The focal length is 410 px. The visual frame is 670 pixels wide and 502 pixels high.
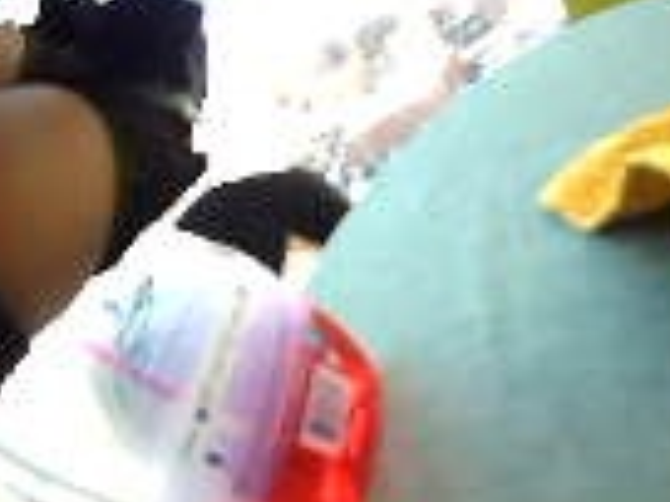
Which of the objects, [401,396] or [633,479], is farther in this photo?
[401,396]

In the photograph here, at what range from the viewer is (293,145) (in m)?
3.175

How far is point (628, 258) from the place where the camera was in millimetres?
135

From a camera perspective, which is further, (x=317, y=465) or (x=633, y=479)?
(x=317, y=465)

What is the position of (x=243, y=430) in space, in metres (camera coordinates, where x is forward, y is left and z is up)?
(0.131, 0.035, -0.059)

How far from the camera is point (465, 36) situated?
3060 millimetres

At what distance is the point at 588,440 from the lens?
0.104m

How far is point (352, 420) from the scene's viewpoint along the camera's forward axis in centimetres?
16.5

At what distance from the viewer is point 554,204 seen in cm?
17.3

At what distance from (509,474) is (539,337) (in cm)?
5.9

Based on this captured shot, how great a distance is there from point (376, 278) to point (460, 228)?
74 millimetres

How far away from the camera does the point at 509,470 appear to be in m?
0.121

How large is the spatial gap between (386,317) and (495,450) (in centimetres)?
12.6

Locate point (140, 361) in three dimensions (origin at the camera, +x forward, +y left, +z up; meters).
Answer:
(0.122, 0.065, -0.031)

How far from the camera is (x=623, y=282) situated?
130mm

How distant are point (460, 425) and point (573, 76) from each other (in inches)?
11.09

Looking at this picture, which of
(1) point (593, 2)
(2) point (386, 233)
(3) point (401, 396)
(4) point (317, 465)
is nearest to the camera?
(4) point (317, 465)

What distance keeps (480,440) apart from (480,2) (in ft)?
11.940

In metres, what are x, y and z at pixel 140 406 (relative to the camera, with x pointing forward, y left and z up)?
(0.117, 0.066, -0.044)

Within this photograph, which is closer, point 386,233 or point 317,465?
point 317,465

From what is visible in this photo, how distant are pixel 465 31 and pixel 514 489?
3.637m

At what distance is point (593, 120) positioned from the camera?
0.210m

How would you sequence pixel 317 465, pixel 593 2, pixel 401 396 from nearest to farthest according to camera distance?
pixel 317 465 < pixel 401 396 < pixel 593 2
